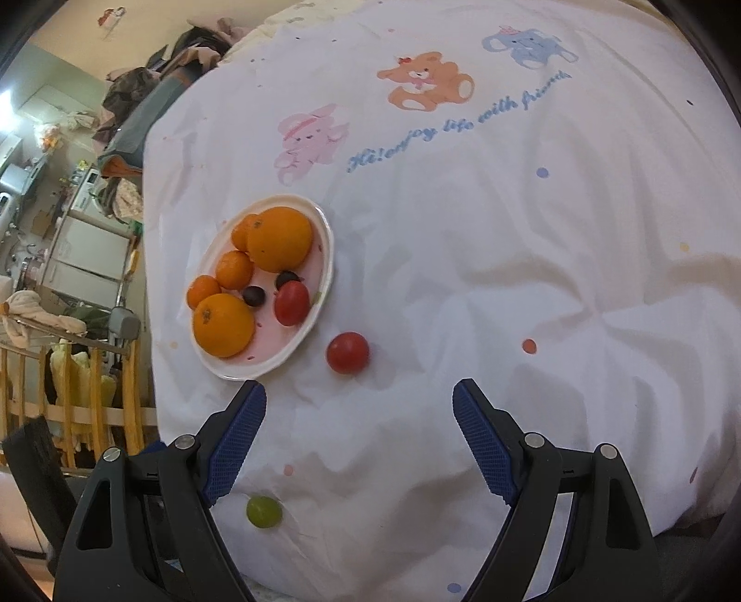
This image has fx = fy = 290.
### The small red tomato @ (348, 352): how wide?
3.2 cm

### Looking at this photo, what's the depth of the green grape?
18.2 cm

